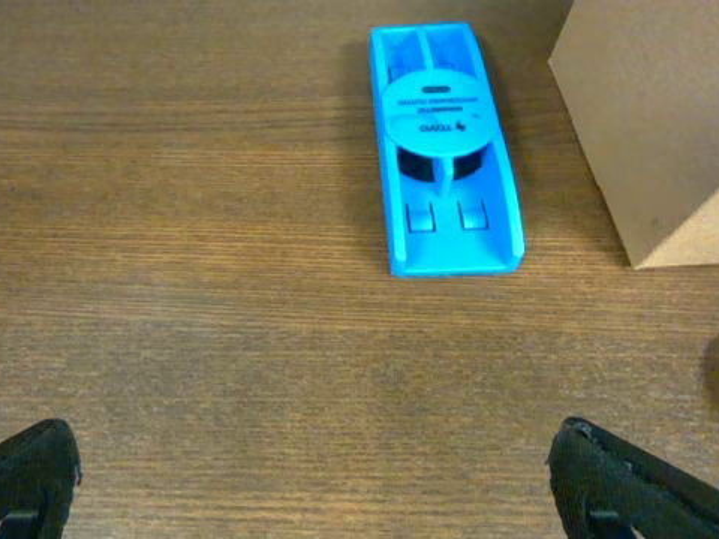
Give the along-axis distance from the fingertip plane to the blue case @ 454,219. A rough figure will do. 12 cm
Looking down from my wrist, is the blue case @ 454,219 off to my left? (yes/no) no
